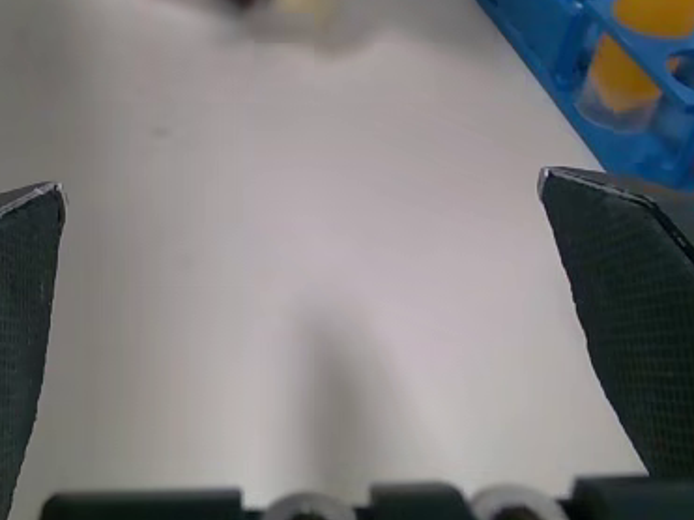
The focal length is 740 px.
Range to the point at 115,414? Roughly 17.9 cm
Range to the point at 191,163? Roughly 24.3 cm
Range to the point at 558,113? Roughly 28.5 cm
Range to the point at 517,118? Roughly 27.9 cm
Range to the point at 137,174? Roughly 23.6 cm
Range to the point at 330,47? Roughly 29.8 cm
